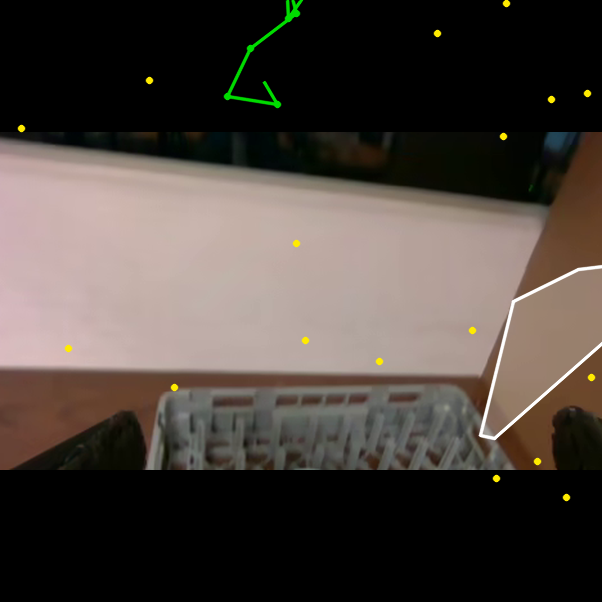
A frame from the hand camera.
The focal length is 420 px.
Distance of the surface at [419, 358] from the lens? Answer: 83.0 cm.
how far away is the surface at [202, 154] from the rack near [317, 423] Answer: 46.5 cm.
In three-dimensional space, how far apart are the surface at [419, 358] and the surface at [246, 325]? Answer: 35.3 cm.
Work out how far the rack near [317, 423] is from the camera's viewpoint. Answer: 66.8 cm.
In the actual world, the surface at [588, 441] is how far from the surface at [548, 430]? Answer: 72.7 cm.
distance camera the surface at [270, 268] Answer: 70.3 cm.
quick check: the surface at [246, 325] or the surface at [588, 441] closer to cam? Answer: The surface at [588, 441].
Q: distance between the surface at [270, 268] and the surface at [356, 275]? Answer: 14.9 cm.
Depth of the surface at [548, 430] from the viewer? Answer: 67.4 cm.
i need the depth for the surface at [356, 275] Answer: 72.3 cm.
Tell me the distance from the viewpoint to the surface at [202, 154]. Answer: 67.5 cm.
